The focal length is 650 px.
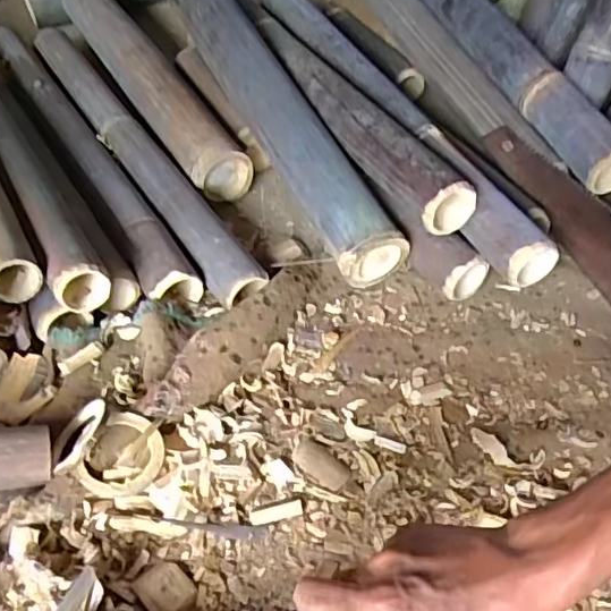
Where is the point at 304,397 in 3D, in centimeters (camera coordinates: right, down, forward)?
(-0.1, 9.0, 63.5)

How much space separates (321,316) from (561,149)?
0.337m

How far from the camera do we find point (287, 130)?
762 millimetres

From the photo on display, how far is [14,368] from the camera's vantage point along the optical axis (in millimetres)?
638

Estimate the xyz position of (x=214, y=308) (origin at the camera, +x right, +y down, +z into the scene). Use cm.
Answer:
(-9.9, 0.4, 70.8)

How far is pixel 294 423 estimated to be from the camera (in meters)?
0.608

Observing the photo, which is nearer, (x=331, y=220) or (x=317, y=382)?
(x=317, y=382)

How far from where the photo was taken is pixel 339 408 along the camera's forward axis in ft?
2.058

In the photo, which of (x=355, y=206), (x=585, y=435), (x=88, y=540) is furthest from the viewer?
(x=355, y=206)

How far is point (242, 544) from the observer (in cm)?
53.2

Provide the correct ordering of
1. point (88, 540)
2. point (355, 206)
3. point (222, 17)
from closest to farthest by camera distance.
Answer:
point (88, 540)
point (355, 206)
point (222, 17)

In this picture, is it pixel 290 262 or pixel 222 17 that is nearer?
pixel 290 262

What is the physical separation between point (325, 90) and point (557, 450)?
1.591 ft

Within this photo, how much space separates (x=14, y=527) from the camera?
0.522 meters

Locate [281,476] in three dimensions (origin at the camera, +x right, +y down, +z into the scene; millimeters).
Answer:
(-21, 151, 570)

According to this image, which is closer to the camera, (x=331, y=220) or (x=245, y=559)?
(x=245, y=559)

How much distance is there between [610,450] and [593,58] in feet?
1.529

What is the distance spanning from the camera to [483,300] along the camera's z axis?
72.1 centimetres

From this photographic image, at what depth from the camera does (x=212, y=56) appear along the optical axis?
85.5 centimetres

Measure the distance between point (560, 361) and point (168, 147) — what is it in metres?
0.538

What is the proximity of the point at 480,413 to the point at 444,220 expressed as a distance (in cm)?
20.0

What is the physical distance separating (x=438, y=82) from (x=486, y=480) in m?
0.567

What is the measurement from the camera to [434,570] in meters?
0.375
